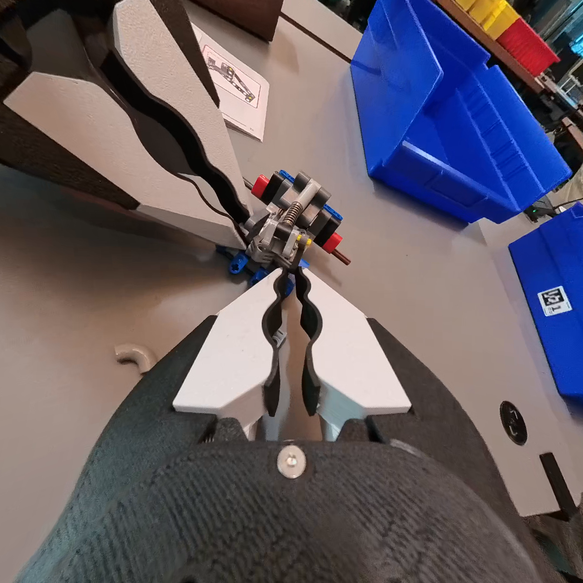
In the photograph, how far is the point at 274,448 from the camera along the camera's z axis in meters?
0.052

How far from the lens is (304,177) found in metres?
0.150

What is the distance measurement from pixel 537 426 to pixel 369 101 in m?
0.401

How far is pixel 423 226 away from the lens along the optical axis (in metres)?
0.294

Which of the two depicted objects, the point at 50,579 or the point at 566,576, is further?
the point at 566,576

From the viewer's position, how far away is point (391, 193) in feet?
0.960

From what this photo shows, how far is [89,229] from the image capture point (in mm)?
135

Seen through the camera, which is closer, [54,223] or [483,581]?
[483,581]

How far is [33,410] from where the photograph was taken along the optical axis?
9.9 cm

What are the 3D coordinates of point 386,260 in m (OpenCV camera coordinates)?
(0.091, -0.030, 0.237)

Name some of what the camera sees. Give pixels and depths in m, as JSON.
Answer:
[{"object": "metal spring", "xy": [291, 213], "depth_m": 0.137}, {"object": "instruction booklet", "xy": [236, 82], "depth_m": 0.243}]

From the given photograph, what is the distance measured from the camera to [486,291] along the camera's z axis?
0.295 meters

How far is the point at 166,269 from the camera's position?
14.5 cm

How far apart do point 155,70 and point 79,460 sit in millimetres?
157

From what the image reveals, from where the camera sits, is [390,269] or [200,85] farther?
[390,269]

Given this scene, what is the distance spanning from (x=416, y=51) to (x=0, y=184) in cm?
33.5

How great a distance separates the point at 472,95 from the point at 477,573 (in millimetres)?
573

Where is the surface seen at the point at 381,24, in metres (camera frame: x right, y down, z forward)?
(0.116, -0.343, 0.314)
